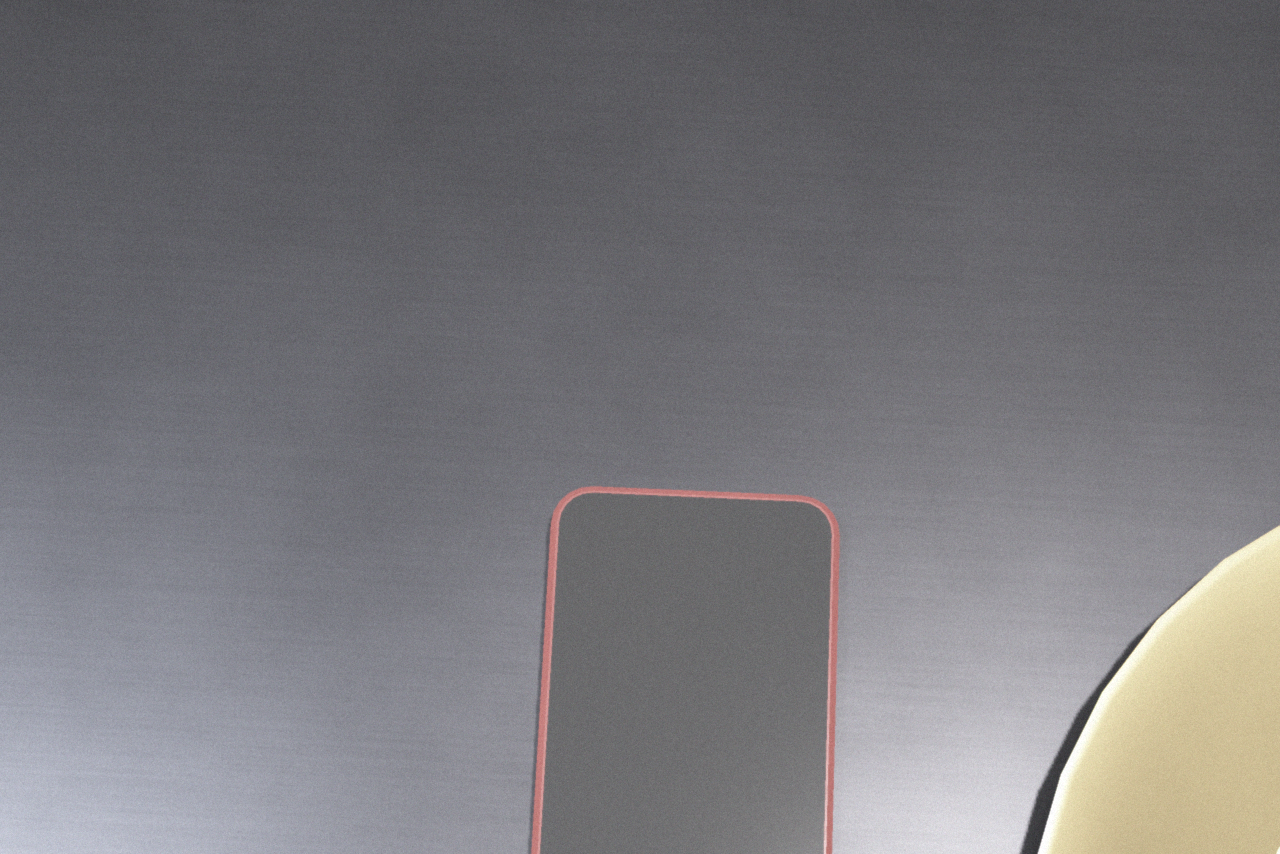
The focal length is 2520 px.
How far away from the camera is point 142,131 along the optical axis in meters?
0.64

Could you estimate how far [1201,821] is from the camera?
57.6 cm

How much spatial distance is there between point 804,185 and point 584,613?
4.92 inches

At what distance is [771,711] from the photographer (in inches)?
23.07

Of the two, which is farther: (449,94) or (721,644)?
(449,94)

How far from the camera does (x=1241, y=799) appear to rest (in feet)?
1.90

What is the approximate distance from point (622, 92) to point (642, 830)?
0.19 meters

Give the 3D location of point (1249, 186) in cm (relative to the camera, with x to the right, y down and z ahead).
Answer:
(15.3, -6.1, 63.4)

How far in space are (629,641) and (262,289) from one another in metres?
0.13

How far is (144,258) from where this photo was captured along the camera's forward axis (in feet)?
2.07

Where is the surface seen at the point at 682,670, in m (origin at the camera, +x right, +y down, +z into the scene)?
(0.010, 0.057, 0.589)

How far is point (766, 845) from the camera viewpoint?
0.58 meters

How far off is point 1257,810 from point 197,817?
24.6 centimetres

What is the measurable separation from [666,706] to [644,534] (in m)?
0.04

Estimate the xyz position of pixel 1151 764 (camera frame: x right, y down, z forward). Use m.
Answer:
(0.117, 0.077, 0.575)

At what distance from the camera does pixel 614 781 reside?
58.1 cm

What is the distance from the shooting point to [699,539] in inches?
23.57

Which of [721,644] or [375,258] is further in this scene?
[375,258]

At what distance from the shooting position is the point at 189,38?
0.65 m

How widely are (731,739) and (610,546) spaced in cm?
5.4
